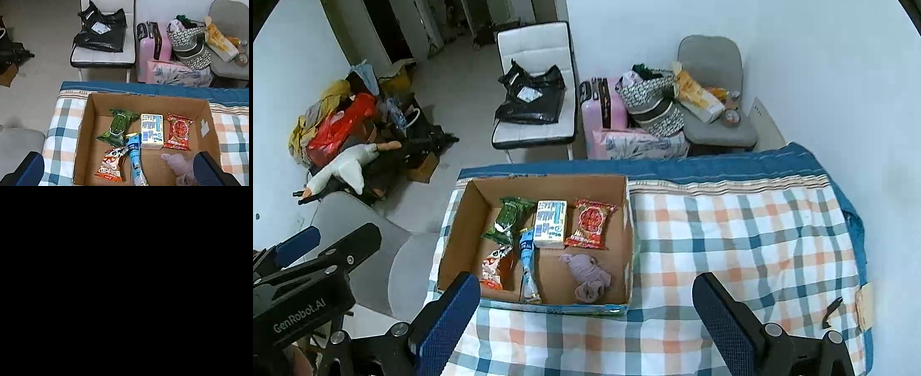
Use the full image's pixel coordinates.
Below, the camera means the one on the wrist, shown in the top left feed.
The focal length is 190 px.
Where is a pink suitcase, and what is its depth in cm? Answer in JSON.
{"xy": [152, 50], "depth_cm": 122.8}
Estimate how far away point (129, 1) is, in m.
1.215
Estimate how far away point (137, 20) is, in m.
1.381
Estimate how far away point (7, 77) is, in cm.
159.4
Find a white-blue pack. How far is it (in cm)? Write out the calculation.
Pixel: (152, 132)
Endpoints: (152, 114), (152, 149)
Apparent size = 149 - 114 = 35 px
Physical size ~ 9.7 cm
Depth = focal length * physical size / apparent size = 190 * 9.7 / 35 = 52.7 cm
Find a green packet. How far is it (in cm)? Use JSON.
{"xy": [118, 127], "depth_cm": 49.5}
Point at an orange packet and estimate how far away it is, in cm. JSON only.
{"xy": [111, 164], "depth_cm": 42.9}
